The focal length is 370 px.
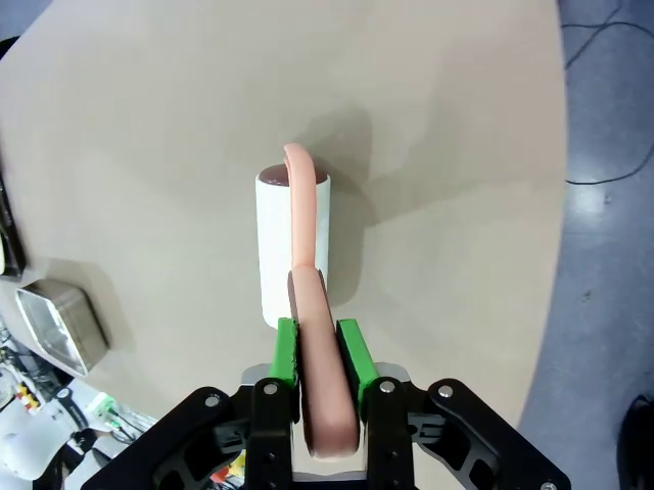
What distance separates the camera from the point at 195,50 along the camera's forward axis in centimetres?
23.1

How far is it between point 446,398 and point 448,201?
14.1 centimetres

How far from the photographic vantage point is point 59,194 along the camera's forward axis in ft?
1.202

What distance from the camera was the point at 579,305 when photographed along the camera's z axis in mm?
980

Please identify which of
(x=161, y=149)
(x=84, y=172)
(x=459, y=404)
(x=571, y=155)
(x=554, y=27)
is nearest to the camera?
(x=459, y=404)

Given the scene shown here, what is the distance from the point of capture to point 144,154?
0.287 metres

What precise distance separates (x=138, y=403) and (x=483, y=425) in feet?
1.851

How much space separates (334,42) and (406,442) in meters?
0.209

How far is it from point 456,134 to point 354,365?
145mm

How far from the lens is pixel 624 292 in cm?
89.9

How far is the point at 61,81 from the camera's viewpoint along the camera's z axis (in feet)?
0.973

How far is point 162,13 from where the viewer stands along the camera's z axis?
227 millimetres

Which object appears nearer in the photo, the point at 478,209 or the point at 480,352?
the point at 478,209

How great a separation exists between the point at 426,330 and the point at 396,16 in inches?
8.16

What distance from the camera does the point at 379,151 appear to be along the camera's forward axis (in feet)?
0.711

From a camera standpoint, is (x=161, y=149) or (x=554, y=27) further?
(x=161, y=149)

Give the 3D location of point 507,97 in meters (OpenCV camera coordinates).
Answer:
(0.099, -0.085, 0.176)

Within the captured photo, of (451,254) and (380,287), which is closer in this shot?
(451,254)

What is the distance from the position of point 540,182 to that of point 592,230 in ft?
3.094

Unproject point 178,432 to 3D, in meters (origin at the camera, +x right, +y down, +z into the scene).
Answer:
(-0.041, 0.049, 0.087)

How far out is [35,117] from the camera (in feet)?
1.108

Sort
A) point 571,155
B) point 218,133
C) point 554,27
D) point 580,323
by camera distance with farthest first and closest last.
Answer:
1. point 580,323
2. point 571,155
3. point 218,133
4. point 554,27

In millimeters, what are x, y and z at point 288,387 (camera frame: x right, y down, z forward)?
(-12, 42, 108)
